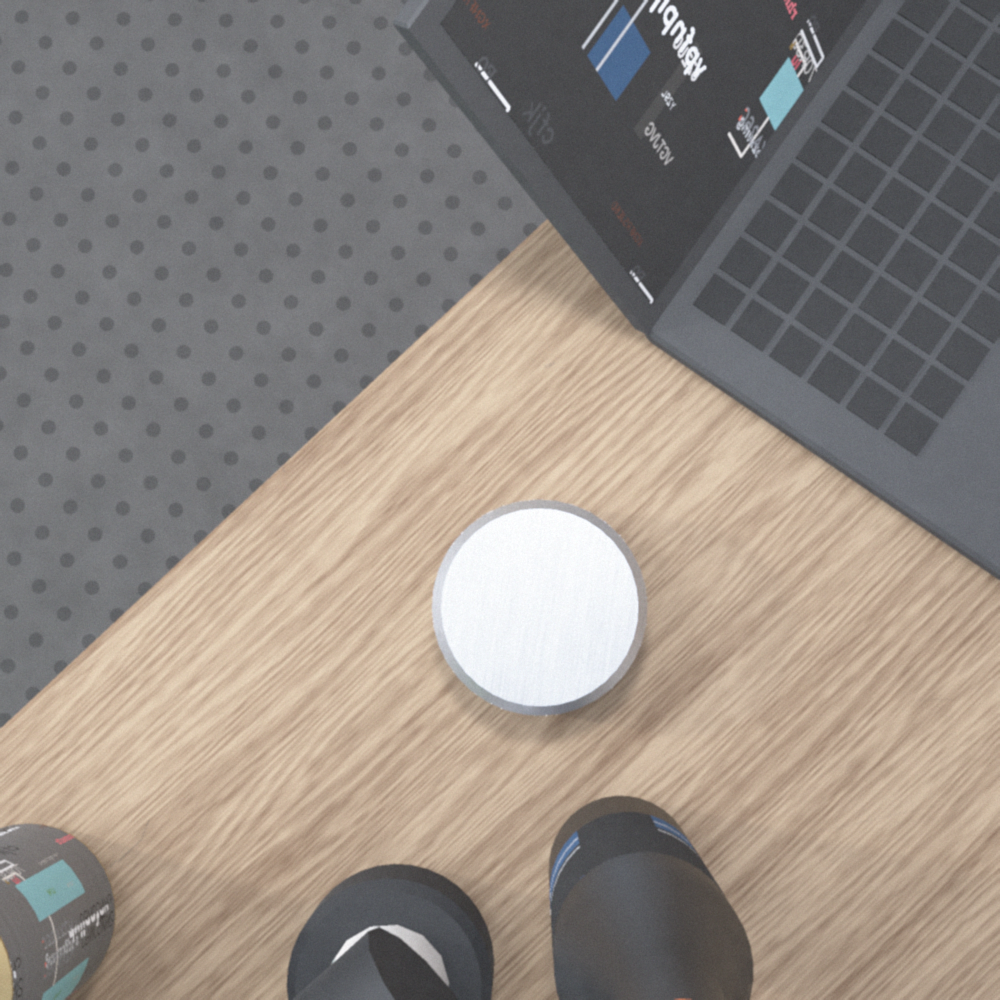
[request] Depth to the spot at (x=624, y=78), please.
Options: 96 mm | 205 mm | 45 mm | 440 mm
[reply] 440 mm
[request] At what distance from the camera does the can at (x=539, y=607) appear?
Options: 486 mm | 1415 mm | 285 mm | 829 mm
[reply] 486 mm
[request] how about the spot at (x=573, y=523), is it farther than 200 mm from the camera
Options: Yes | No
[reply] Yes
